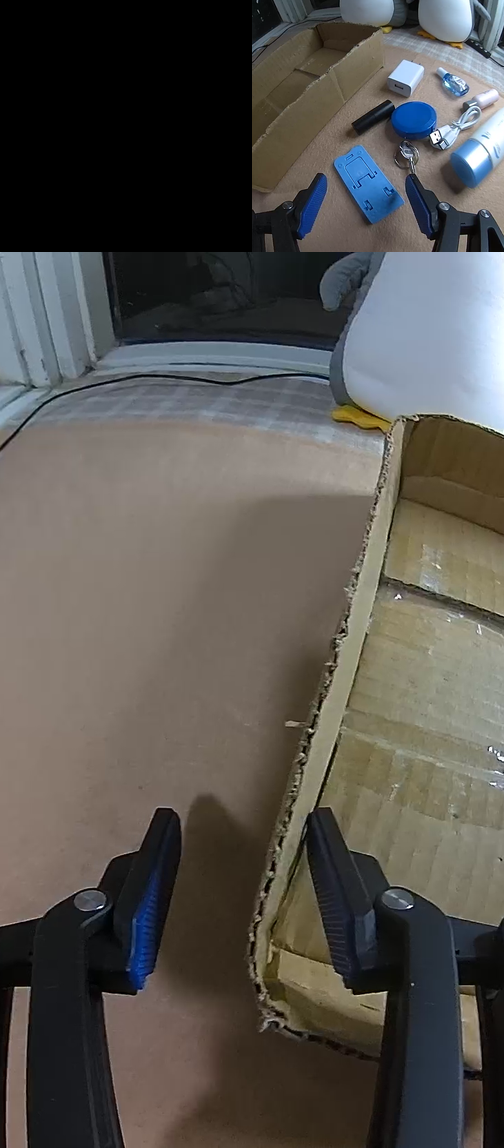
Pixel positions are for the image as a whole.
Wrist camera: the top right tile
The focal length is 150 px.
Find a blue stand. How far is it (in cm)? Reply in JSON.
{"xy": [368, 184], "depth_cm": 13.9}
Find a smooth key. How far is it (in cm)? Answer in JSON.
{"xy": [407, 154], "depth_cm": 14.5}
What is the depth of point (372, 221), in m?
0.121
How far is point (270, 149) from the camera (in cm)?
12.0
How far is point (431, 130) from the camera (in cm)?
14.2
